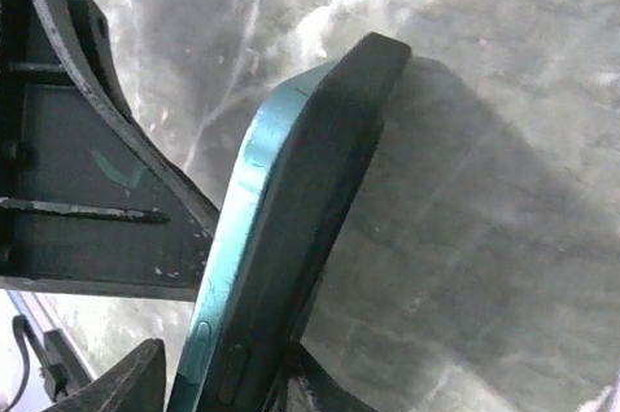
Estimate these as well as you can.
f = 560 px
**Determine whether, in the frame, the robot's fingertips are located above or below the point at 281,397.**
The robot's fingertips appear above the point at 281,397 in the frame.

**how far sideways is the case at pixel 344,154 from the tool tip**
About 2.4 cm right.

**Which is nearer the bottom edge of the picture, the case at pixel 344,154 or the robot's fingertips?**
The robot's fingertips are nearer the bottom of the picture than the case at pixel 344,154.

